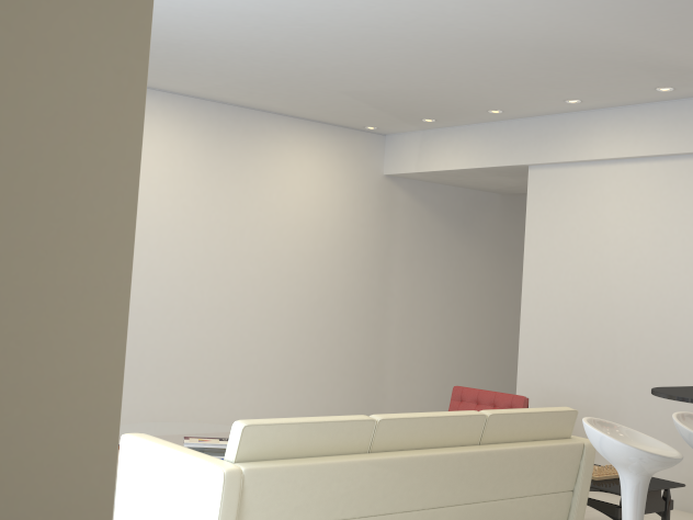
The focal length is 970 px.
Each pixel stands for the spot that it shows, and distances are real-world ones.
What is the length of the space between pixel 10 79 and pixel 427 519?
361cm

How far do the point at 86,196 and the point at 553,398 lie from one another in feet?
23.0

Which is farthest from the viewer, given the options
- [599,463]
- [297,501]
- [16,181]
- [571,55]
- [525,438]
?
[599,463]

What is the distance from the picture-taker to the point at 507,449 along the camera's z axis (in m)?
5.25

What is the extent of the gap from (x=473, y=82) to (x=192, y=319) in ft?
11.1

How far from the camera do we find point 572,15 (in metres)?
5.60

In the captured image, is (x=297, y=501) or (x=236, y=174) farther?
(x=236, y=174)

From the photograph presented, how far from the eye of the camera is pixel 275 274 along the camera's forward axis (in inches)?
374

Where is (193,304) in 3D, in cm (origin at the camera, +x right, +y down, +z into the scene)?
(-141, 41, 894)

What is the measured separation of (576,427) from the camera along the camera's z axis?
8.33 m

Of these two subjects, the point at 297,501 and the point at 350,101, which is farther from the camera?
the point at 350,101

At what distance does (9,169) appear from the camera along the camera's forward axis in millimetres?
1987

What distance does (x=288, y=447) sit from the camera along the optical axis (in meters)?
4.44

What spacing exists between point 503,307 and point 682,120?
4.39 meters

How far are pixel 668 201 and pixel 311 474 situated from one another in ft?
14.9

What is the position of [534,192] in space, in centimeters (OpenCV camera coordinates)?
(172, -62, 885)

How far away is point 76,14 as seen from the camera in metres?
2.07

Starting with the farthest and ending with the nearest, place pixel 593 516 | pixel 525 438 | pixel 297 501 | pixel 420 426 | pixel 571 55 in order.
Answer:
pixel 593 516 > pixel 571 55 > pixel 525 438 > pixel 420 426 > pixel 297 501

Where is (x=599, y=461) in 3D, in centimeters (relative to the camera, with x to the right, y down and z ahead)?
(210, 167, 813)

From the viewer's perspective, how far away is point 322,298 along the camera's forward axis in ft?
32.4

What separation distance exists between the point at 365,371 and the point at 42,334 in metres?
8.32

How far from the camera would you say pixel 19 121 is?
6.55 feet

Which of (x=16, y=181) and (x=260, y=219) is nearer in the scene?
(x=16, y=181)
